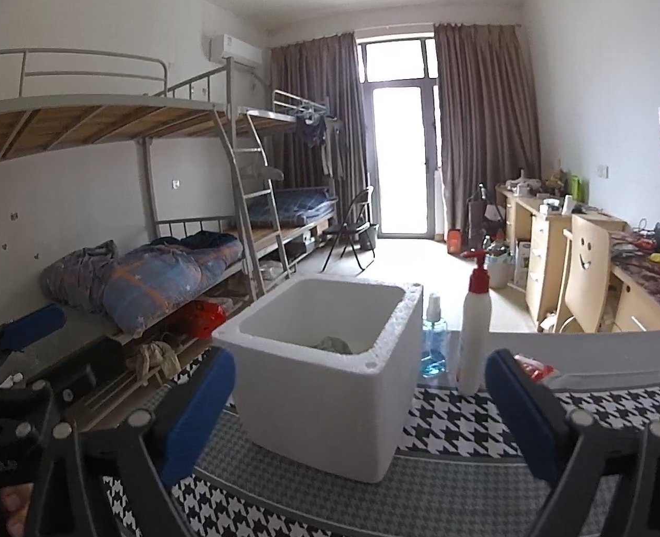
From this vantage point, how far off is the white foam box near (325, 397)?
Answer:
9.8 inches
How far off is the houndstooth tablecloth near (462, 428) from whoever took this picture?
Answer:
13.0 inches
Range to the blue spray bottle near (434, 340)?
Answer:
16.5 inches
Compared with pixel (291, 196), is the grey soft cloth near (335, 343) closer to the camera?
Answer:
yes
